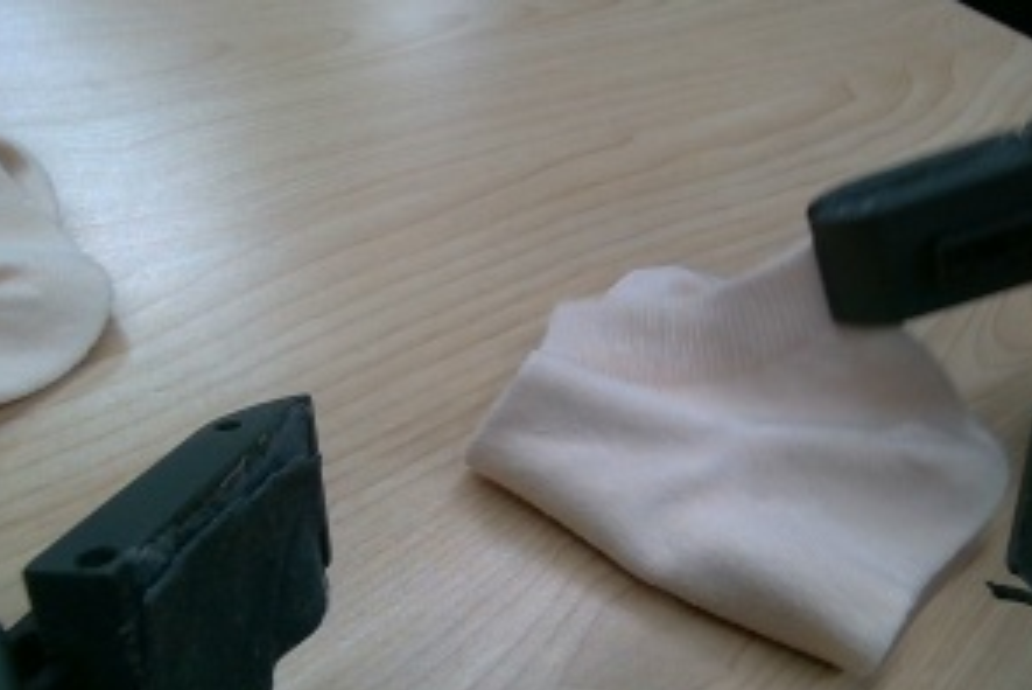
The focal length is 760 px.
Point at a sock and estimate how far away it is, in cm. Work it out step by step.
Location: (743, 439)
Opposite edges: (561, 307), (948, 560)
Apparent size = sqrt((948 - 561)^2 + (560 - 307)^2) = 462 px
True size: about 9.4 cm
Depth = focal length * true size / apparent size = 760 * 9.4 / 462 = 15.5 cm
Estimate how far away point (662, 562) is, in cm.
13.2
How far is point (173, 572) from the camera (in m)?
0.06
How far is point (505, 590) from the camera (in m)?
0.13
